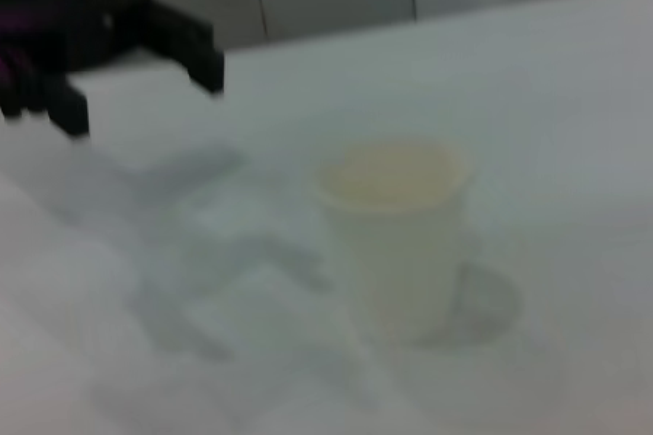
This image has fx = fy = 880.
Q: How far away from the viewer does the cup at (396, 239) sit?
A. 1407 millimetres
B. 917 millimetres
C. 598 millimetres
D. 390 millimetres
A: D. 390 millimetres
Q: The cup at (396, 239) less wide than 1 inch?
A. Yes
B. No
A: B. No
